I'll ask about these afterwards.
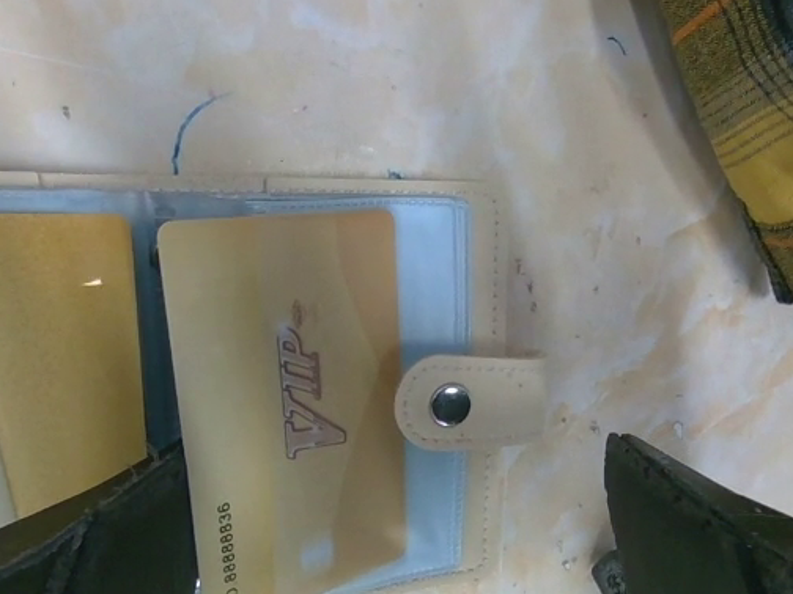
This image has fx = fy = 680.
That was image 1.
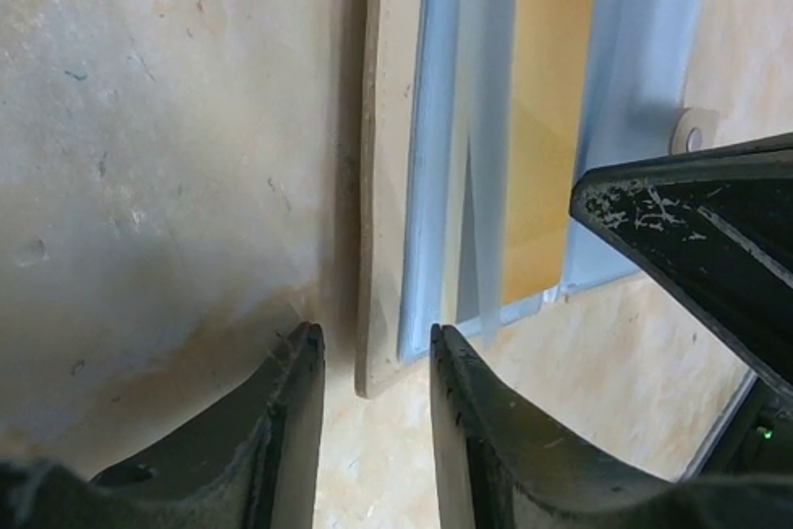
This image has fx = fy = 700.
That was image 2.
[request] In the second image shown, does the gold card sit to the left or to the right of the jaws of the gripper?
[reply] right
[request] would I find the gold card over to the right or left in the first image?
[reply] left
